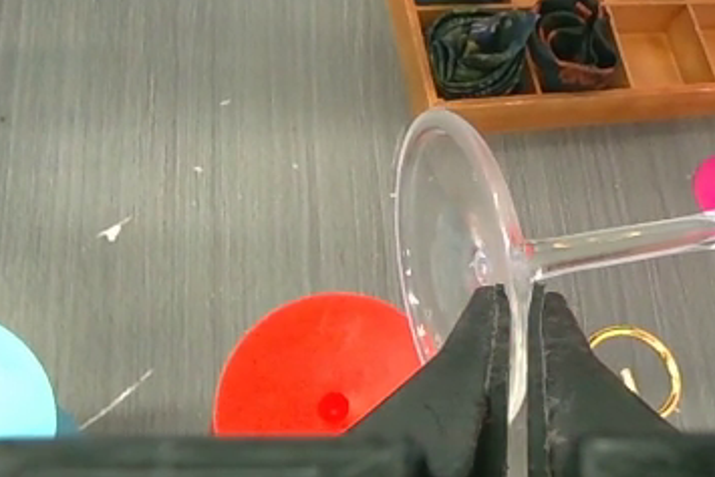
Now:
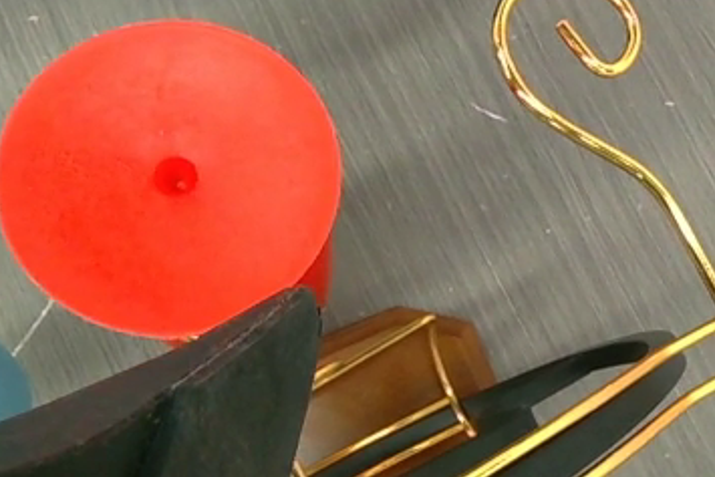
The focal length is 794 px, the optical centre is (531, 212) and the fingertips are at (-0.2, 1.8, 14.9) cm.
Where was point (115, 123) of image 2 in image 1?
[305, 361]
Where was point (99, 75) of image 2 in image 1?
[301, 328]
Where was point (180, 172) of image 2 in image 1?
[338, 404]
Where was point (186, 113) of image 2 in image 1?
[355, 366]
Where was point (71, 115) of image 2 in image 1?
[284, 348]
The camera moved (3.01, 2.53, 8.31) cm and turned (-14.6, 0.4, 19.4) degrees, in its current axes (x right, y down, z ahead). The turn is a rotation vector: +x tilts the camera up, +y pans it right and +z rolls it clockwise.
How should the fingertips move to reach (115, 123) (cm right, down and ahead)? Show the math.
In image 1: (305, 361)
Lens distortion: small
Corrected for the turn = (305, 361) rotated by (14.6, -0.4, -19.4) degrees = (332, 227)
Parallax in x = 332 - 115 = 217 px
Pixels from centre = 332 - 531 = -199 px
Depth = (focal length * move right - pixels from centre * move ahead) / parallax = (794 * 3.01 - (-199) * 8.31) / 217 = (2389.94 - (-1653.69)) / 217 = 4043.63 / 217 = 18.6 cm
Right of the camera = (x - centre x) * depth / focal length = (115 - 531) * 18.6 / 794 = -9.7 cm
Down from the camera = (y - centre y) * depth / focal length = (123 - 212) * 18.6 / 794 = -2.1 cm
Offset = (right, down, depth) - fingertips = (-9.7, -2.1, 18.6) - (-0.2, 1.8, 14.9) = (-9.5, -3.9, 3.7) cm
Would the fingertips close on that exact spot? no
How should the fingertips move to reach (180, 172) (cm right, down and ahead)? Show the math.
In image 1: (338, 404)
Lens distortion: small
Corrected for the turn = (338, 404) rotated by (14.6, -0.4, -19.4) degrees = (378, 254)
Parallax in x = 378 - 180 = 198 px
Pixels from centre = 378 - 531 = -153 px
Depth = (focal length * move right - pixels from centre * move ahead) / parallax = (794 * 3.01 - (-153) * 8.31) / 198 = (2389.94 - (-1271.43)) / 198 = 3661.37 / 198 = 18.5 cm
Right of the camera = (x - centre x) * depth / focal length = (180 - 531) * 18.5 / 794 = -8.2 cm
Down from the camera = (y - centre y) * depth / focal length = (172 - 212) * 18.5 / 794 = -0.9 cm
Offset = (right, down, depth) - fingertips = (-8.2, -0.9, 18.5) - (-0.2, 1.8, 14.9) = (-8.0, -2.7, 3.6) cm
Would the fingertips close on that exact spot? no
